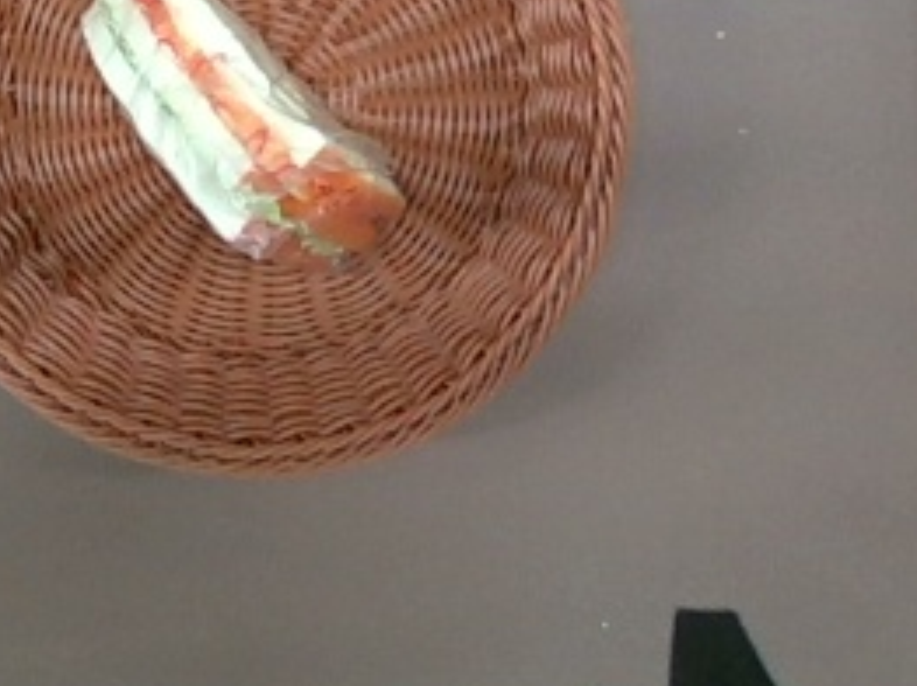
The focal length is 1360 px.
**If you resized a life-size image of the round reddish-brown wicker basket at (12, 281) to match the actual dimensions of the sandwich, would you be enlarging it?**
no

**Would a negative result for the width of the sandwich minus the width of the round reddish-brown wicker basket at (12, 281) indicate a calculation mistake?**
no

